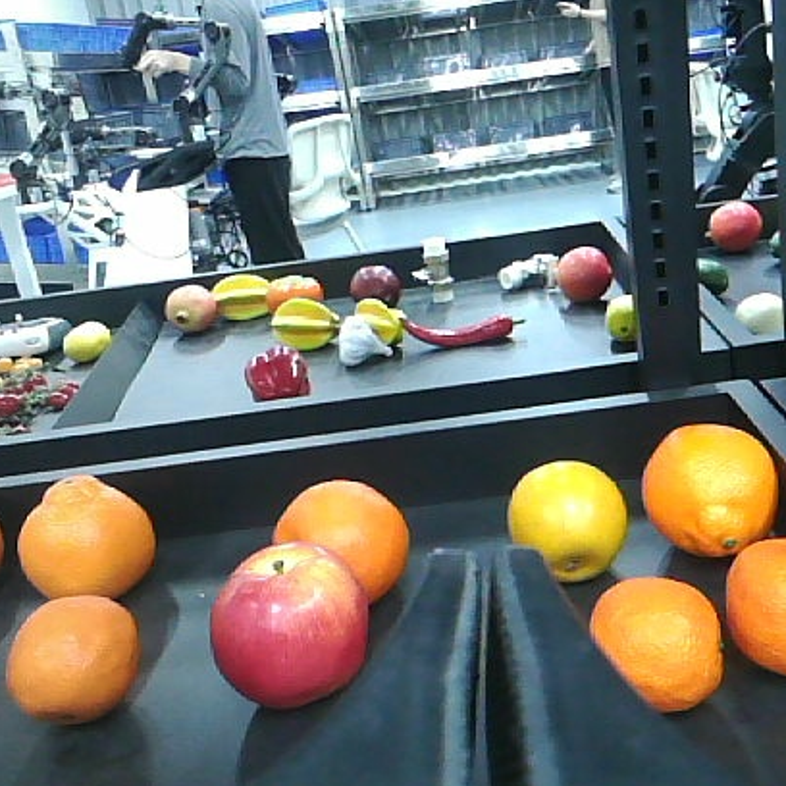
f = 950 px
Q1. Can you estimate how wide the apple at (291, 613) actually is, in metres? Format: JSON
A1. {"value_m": 0.093}

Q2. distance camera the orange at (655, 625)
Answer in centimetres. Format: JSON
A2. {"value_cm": 51.9}

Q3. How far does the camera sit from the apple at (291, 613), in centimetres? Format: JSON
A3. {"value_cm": 56.0}

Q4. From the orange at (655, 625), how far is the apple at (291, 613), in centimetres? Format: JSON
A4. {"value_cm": 21.0}

